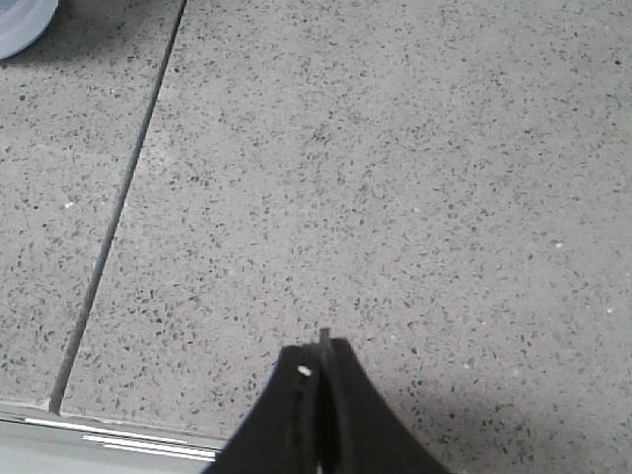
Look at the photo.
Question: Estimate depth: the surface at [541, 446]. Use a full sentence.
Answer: Seen from the camera, the surface at [541, 446] lies at a depth of 23 centimetres.

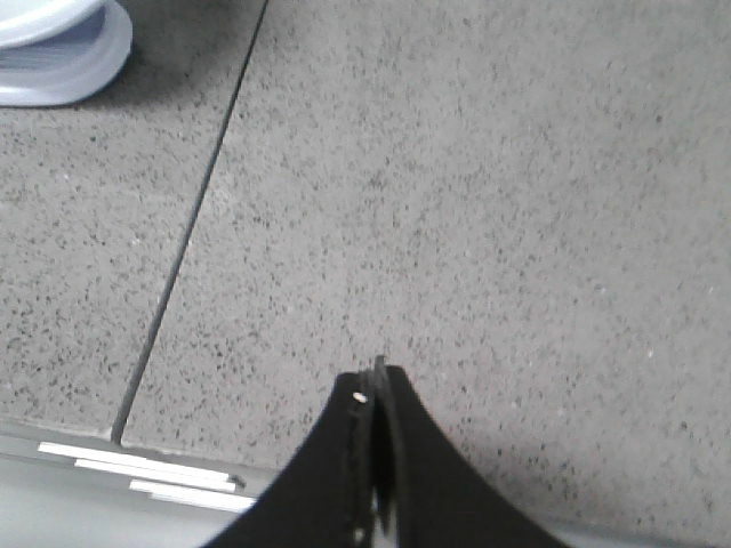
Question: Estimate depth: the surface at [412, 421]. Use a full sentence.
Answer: Seen from the camera, the surface at [412, 421] lies at a depth of 9 centimetres.

